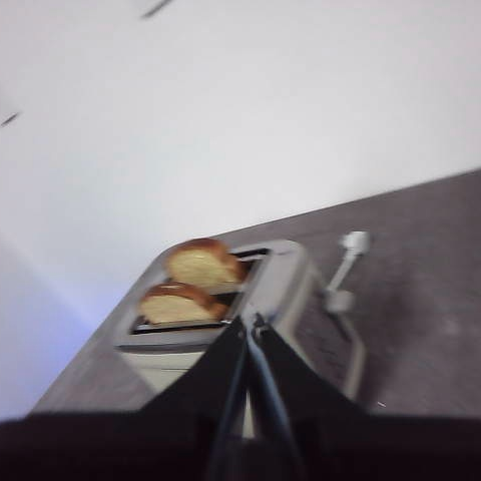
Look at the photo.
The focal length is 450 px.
Query: What's the spacing between the jaw tips and the toaster, in millimetres?
Result: 310 mm.
Query: What's the spacing between the jaw tips and the bread at (173,301), in millimetres?
Result: 343 mm.
